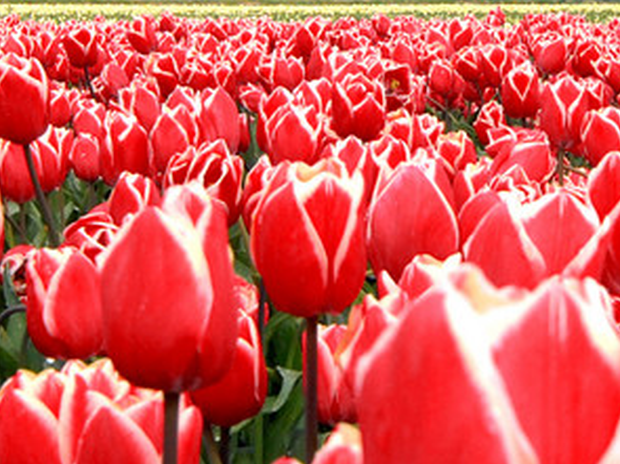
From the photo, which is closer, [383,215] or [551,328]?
[551,328]

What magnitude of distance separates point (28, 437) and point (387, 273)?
1.91 feet

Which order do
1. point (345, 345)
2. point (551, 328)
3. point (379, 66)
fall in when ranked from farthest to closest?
point (379, 66), point (345, 345), point (551, 328)

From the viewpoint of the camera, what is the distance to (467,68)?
620 cm

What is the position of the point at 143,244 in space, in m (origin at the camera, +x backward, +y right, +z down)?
(-1.18, -0.12, 0.01)

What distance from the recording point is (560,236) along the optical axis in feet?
5.13

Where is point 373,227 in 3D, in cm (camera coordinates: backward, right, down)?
(-180, 7, 0)

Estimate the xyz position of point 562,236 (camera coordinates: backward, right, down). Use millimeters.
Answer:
(-1564, 251, 4)

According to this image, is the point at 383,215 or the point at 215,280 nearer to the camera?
the point at 215,280

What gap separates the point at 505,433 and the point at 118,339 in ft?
1.88

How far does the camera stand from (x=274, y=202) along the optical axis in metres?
1.52

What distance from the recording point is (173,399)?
121 cm

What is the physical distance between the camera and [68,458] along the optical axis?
1.35 m

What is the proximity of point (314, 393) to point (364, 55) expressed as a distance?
16.0 feet

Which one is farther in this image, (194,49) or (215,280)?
(194,49)

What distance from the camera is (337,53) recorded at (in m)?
7.18

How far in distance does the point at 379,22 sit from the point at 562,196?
26.0 ft

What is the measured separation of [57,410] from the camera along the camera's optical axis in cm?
140

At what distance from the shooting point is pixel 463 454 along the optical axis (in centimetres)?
67

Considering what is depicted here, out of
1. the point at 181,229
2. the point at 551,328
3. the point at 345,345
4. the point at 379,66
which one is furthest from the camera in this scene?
the point at 379,66

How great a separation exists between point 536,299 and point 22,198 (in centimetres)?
297

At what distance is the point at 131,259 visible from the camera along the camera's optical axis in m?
1.19

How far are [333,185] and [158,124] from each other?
1.76 m
